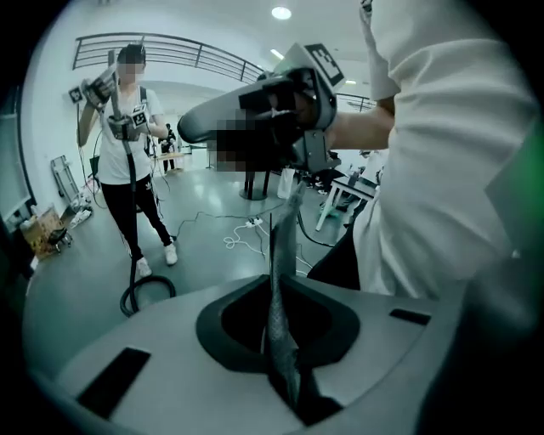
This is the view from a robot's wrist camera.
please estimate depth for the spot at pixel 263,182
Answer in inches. 131.3 in.
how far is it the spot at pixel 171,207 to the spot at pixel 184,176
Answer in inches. 69.4 in.
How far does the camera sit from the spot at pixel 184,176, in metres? 2.961 m.
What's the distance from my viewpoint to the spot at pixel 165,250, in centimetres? 96.3 cm.
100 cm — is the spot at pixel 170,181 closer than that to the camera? No.
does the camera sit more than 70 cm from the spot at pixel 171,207 Yes.
